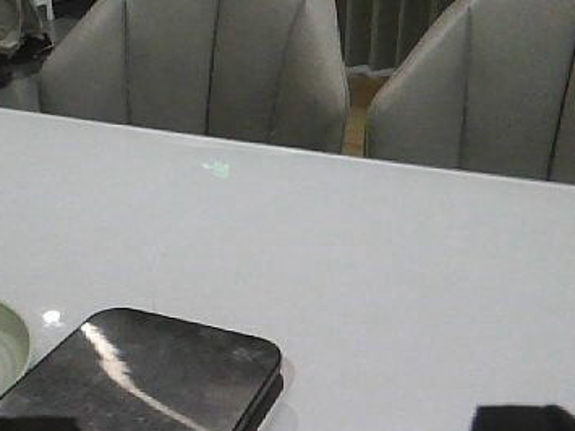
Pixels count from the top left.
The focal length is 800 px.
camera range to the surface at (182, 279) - 65.6 cm
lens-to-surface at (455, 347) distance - 57.5 cm
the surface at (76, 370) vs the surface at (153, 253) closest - the surface at (76, 370)
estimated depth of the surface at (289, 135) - 118.9 cm
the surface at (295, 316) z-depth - 60.7 cm
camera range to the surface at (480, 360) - 56.1 cm
